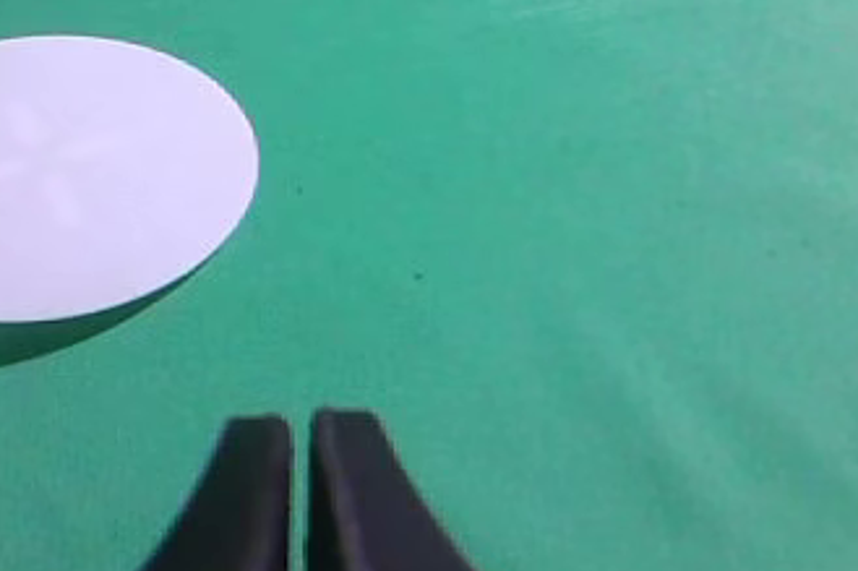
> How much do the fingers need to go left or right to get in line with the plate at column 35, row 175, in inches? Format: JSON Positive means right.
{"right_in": -2.8}
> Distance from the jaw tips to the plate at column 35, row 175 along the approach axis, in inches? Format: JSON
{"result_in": 8.6}
